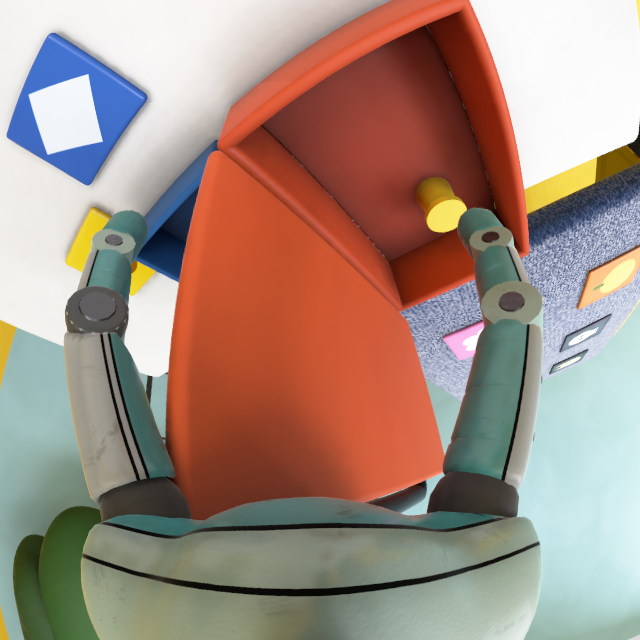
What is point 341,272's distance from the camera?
17.7 cm

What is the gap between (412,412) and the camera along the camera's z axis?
0.184 meters

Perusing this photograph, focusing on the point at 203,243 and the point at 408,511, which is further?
the point at 408,511

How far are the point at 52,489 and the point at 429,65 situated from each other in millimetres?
1639

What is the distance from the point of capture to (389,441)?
0.138 meters

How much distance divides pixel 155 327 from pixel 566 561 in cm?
237.6

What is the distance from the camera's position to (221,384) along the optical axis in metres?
0.071

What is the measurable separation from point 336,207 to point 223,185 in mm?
132

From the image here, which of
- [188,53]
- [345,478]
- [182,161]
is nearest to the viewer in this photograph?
[345,478]

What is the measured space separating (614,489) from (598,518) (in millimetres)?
202

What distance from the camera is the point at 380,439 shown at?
131mm

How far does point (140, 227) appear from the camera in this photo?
0.099 m

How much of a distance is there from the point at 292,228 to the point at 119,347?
0.344 ft

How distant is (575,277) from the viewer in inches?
14.86

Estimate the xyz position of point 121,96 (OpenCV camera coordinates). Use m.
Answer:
(-0.120, -0.135, 0.122)

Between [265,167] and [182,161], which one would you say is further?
[182,161]

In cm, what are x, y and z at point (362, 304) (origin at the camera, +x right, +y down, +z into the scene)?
(2.6, -0.9, 18.5)

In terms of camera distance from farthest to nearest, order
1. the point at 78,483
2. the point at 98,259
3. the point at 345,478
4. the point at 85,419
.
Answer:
the point at 78,483, the point at 345,478, the point at 98,259, the point at 85,419

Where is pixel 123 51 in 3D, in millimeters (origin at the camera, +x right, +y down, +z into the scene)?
(-115, -157, 102)

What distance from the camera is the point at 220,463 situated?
0.060m

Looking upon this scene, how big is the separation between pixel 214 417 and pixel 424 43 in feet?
0.703

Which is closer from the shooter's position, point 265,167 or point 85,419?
point 85,419

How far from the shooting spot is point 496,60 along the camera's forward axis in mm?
127
